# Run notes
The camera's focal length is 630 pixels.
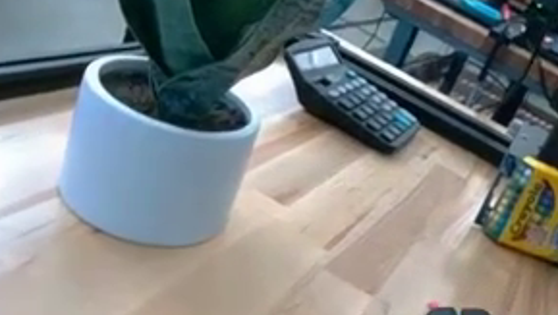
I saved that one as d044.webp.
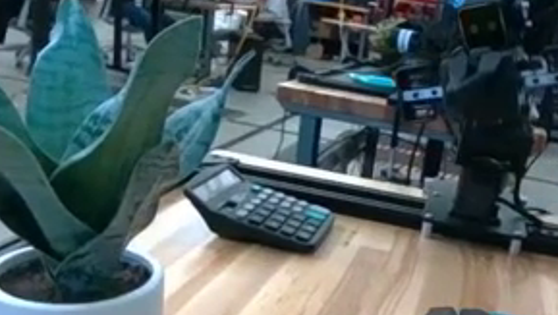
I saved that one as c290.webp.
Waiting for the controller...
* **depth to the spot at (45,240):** 0.36 m
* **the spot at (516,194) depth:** 0.73 m
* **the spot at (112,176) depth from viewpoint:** 0.34 m
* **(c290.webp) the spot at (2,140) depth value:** 0.31 m
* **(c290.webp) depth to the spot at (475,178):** 0.73 m
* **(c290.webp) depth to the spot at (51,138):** 0.40 m
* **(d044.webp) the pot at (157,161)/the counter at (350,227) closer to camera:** The pot
